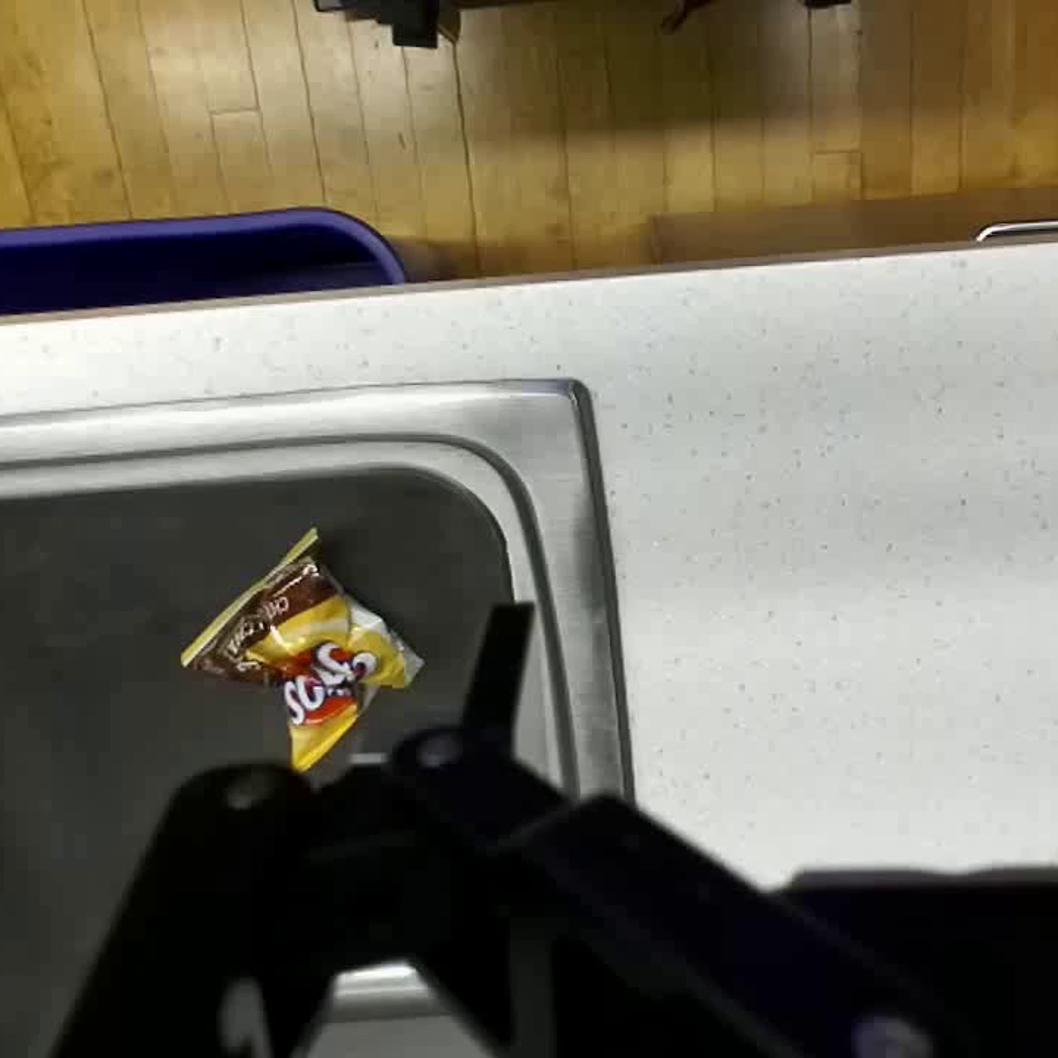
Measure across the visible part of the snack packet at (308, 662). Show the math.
Real span ≈ 10.2 cm
Edge pixels: (244, 593), (358, 716)
Span in the image = √((358 - 244)² + (716 - 593)²) = 168 px
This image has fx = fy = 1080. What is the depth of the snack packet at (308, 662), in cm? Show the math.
Distance from the camera = focal length · real span / span in the image = 1080 · 10.2 / 168 = 65.6 cm
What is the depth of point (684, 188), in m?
1.294
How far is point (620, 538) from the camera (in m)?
0.518
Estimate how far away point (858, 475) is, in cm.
50.8
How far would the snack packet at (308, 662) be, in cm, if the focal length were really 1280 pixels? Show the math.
Distance from the camera = focal length · real span / span in the image = 1280 · 10.2 / 168 = 77.7 cm
